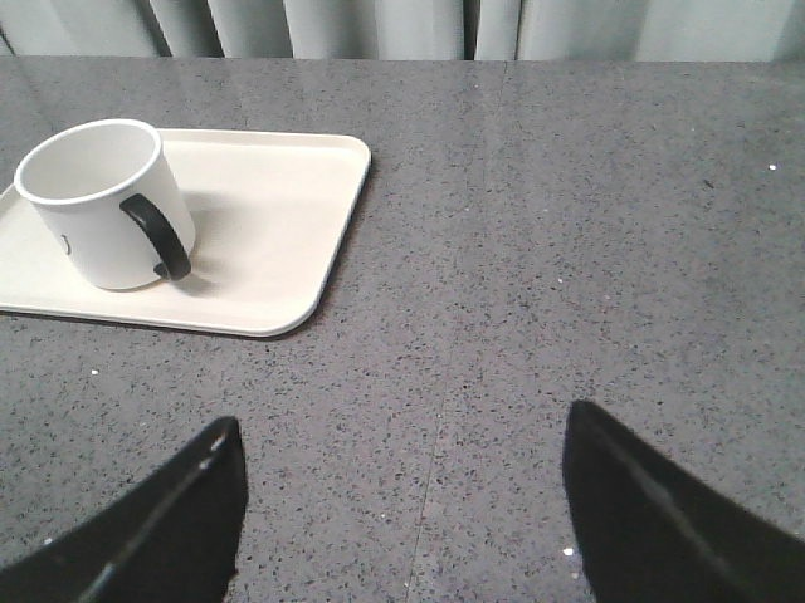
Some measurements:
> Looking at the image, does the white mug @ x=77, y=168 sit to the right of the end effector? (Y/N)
N
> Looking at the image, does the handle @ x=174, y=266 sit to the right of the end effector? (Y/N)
N
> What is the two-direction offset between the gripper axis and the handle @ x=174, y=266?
Move 15.0 cm left and 5.8 cm down.
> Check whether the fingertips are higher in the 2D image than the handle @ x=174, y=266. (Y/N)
N.
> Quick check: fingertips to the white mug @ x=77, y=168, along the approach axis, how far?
Roughly 34.3 cm ahead of the tips.
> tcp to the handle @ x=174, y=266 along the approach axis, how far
28.1 cm more.
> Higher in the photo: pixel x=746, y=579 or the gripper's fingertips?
In the photo, the gripper's fingertips appear higher than pixel x=746, y=579.
